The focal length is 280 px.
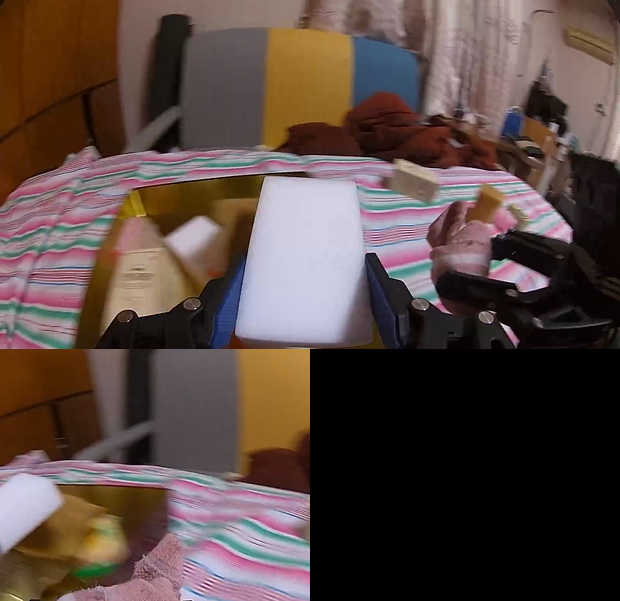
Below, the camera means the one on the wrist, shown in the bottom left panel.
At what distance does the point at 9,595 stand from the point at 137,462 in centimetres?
109.2

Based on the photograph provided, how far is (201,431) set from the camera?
102.3 centimetres

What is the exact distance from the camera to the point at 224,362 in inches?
37.16

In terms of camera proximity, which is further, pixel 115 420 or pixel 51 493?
pixel 115 420

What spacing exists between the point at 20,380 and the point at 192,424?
75.4 centimetres

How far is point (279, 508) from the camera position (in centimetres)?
36.8

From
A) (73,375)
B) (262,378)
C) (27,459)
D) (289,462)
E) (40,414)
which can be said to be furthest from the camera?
(73,375)

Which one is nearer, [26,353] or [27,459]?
[27,459]

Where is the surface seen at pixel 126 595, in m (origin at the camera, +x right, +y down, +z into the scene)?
(-0.009, 0.041, 0.088)

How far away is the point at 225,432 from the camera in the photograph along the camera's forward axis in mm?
974

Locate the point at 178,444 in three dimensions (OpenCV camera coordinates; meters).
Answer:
(0.093, -0.121, 1.083)

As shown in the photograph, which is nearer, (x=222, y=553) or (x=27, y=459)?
(x=222, y=553)

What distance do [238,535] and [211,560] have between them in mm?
58

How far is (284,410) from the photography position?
0.853 meters

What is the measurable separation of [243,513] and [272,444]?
625 millimetres

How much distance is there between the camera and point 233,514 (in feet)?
1.205

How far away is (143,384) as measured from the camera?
1204 millimetres

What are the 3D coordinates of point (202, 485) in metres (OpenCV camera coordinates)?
(0.082, 0.016, 0.469)

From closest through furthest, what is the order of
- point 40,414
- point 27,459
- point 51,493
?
point 51,493 → point 27,459 → point 40,414

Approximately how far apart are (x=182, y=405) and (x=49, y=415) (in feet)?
2.070

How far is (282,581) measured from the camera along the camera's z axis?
247 mm

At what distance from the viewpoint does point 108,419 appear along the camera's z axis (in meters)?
1.602

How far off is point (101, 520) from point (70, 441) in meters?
1.141
